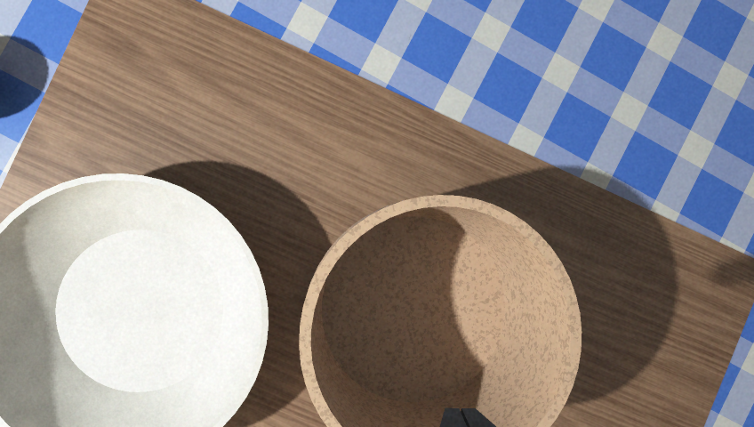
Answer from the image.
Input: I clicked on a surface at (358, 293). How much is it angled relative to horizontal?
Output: 0°
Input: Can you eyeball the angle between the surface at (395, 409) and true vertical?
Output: 6°
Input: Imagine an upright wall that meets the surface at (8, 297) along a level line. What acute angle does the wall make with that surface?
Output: 37°
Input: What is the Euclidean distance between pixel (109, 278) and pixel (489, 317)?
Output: 8 inches
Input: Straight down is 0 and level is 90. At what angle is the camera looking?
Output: 5°
